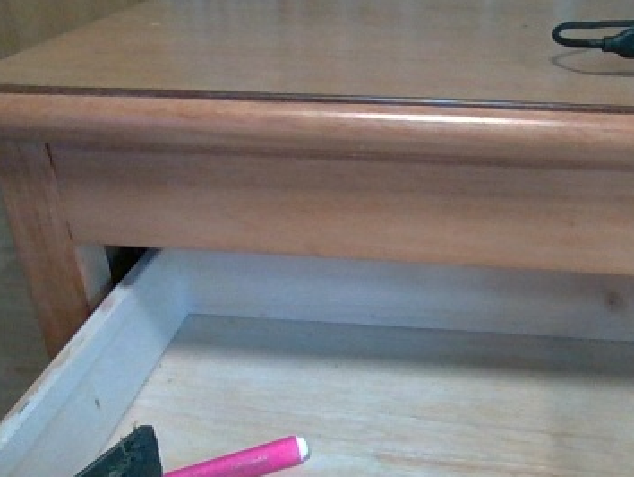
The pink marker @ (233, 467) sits 390 mm from the camera.
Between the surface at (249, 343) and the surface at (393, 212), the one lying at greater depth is the surface at (249, 343).
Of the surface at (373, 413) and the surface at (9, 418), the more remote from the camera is the surface at (373, 413).
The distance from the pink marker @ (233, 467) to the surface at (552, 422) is 191 mm.
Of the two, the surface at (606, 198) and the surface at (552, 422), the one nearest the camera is the surface at (606, 198).
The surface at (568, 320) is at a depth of 482 mm.
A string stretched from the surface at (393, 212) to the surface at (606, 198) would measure 105 mm.
